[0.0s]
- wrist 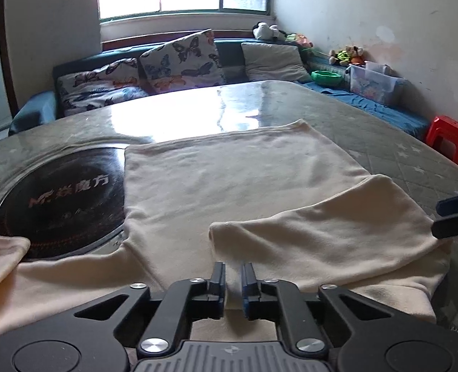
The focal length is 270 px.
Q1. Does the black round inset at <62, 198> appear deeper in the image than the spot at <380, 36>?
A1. No

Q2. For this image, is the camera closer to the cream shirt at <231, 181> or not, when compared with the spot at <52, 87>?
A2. Yes

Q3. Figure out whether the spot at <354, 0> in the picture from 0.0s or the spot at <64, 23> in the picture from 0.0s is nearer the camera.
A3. spot at <64, 23> in the picture from 0.0s

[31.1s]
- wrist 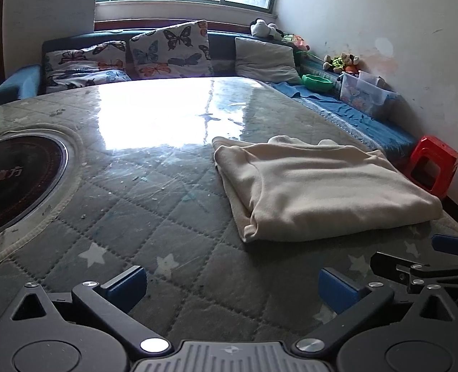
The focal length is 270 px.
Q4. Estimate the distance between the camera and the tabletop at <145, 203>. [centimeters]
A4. 24.2

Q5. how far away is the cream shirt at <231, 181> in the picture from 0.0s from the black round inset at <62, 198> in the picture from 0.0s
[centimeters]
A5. 20.0

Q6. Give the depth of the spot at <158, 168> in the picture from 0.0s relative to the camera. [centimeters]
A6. 31.2

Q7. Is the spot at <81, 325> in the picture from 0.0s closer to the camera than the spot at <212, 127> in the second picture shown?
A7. Yes

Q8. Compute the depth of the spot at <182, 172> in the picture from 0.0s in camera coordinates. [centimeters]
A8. 30.4

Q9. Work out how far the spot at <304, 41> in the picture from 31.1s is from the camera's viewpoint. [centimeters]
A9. 241.2

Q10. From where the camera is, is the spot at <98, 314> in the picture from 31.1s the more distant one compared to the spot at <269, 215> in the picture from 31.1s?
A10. No

